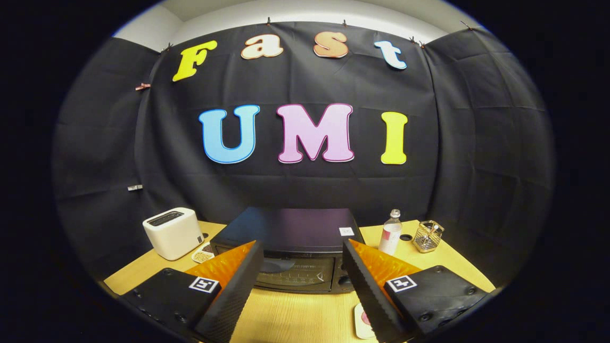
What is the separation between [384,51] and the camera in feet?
2.484

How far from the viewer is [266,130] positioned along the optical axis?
2.644 feet

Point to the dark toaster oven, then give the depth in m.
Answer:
[289, 250], 0.296 m

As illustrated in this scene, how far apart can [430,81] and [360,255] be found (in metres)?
1.300

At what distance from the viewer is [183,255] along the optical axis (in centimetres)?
45.2

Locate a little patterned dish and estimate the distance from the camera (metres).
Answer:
(203, 253), 0.467 metres

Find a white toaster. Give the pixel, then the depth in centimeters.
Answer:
(172, 232), 41.5 centimeters

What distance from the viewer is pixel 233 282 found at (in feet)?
0.238

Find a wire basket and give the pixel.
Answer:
(428,236)

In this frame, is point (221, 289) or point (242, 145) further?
point (242, 145)

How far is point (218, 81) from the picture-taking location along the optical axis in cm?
75.6

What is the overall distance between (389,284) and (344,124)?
83.5cm

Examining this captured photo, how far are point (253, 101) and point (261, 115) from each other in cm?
10.0

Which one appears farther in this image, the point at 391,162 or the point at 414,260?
the point at 391,162

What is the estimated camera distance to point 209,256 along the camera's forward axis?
1.504 feet

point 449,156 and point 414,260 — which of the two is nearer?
point 414,260

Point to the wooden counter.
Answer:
(297, 319)

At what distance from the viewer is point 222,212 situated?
0.838m

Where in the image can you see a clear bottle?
(390, 232)

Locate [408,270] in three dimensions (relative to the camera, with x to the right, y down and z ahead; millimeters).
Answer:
(63, 69, 75)

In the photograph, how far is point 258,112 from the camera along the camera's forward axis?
0.792 meters

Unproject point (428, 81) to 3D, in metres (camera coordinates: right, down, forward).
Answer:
(0.832, -0.693, 0.785)

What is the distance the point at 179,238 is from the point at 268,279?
361 millimetres
